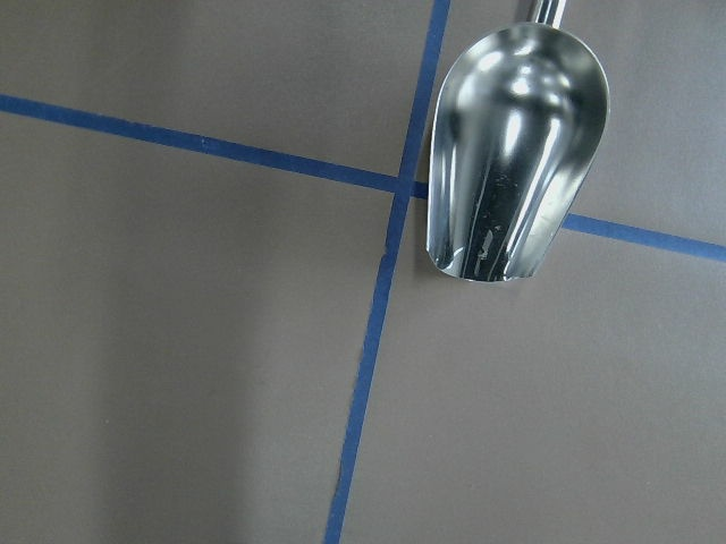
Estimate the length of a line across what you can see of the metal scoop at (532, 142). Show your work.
True size ≈ 9.1 cm
Endpoints: (433, 128), (595, 151)
Size in pixels = √((595 − 433)² + (151 − 128)²) = 164 px
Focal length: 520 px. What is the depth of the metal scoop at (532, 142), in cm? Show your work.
Distance = focal length × true size / size in pixels = 520 × 9.1 / 164 = 28.9 cm
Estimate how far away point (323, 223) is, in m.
0.324
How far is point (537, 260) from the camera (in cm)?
31.2
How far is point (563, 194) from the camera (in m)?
0.301
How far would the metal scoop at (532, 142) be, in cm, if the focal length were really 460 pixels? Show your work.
Distance = focal length × true size / size in pixels = 460 × 9.1 / 164 = 25.5 cm
